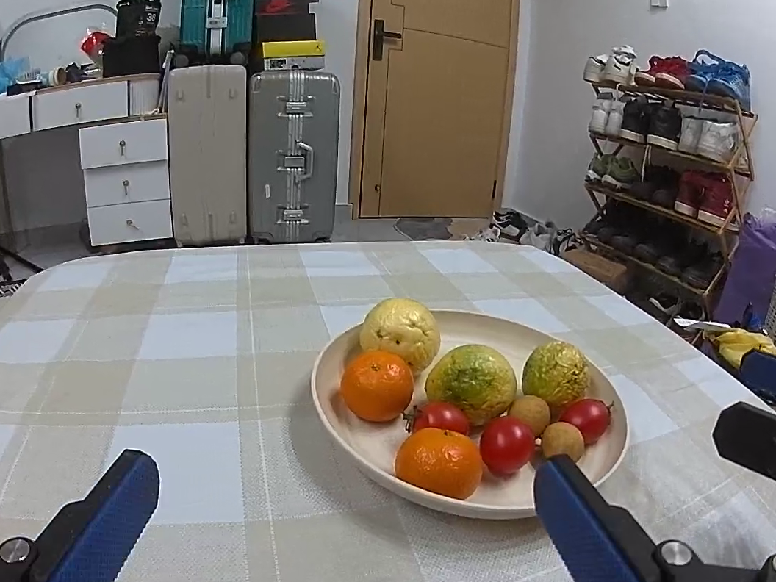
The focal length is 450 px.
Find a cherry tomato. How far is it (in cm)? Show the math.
Pixel: (436, 414)
Edges: (411, 415), (468, 420)
Span in pixels = √((468 − 411)² + (420 − 415)²) = 57 px
Physical span ≈ 3.0 cm
Depth = focal length × physical span / span in pixels = 450 × 3.0 / 57 = 23.7 cm
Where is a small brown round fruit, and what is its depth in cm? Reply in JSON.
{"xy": [559, 441], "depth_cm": 22.0}
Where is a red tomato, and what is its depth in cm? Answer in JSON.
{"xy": [505, 444], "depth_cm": 21.5}
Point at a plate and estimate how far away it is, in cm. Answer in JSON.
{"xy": [375, 441], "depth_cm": 24.7}
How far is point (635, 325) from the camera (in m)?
0.41
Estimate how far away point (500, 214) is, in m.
2.29
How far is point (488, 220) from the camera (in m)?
2.55
